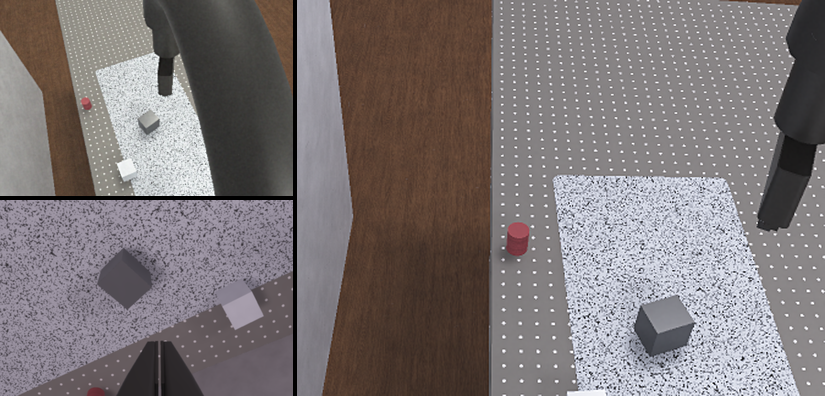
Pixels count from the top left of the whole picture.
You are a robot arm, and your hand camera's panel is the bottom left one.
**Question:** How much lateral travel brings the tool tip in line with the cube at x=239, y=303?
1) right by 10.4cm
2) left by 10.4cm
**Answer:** 1) right by 10.4cm

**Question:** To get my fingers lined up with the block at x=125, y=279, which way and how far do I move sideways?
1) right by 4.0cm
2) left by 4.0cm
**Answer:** 2) left by 4.0cm

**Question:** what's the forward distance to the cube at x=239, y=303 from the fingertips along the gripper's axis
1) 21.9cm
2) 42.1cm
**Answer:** 1) 21.9cm

